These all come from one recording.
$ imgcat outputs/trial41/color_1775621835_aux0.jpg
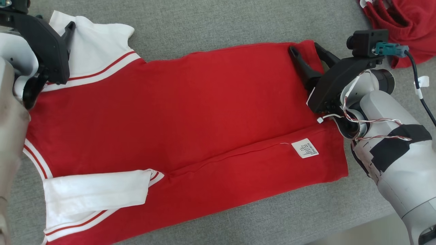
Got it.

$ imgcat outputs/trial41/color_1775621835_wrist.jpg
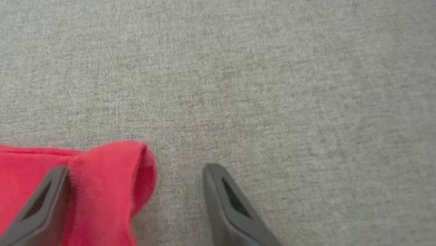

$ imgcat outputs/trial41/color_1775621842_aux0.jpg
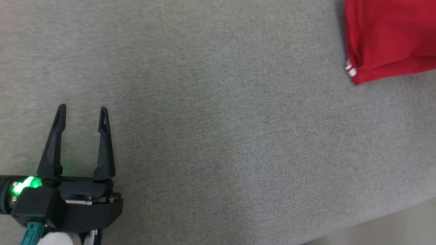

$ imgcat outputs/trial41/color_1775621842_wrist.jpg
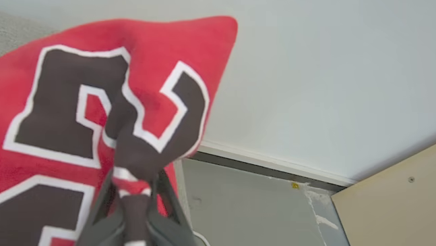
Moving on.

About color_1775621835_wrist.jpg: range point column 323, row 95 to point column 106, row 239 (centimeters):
8.5
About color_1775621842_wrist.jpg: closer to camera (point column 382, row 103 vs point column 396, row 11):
point column 396, row 11
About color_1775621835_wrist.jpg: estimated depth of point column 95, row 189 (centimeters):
9.6
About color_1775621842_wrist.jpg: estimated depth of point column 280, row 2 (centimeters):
47.5
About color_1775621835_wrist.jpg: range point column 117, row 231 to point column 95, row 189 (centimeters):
1.6
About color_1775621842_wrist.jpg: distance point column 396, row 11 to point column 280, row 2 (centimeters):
15.8
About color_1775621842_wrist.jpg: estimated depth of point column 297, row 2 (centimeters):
47.8
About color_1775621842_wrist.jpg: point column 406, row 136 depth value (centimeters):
72.5
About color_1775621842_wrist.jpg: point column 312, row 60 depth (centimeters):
55.5
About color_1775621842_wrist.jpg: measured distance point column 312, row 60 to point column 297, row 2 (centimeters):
10.7
